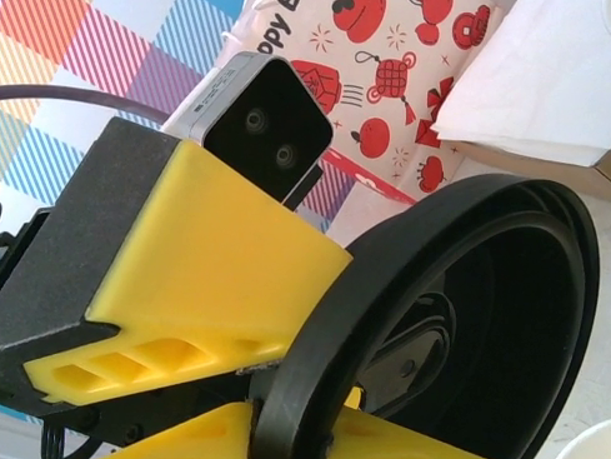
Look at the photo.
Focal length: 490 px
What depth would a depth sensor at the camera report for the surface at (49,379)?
8.9 cm.
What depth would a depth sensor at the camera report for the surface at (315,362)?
6.9 cm.
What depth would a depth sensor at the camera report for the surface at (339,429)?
7.6 cm.
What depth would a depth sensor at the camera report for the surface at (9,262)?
11.3 cm.
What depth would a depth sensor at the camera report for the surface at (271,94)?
16.4 cm.
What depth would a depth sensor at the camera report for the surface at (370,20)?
46.2 cm.
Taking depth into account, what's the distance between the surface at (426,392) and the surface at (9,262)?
11.2 cm.
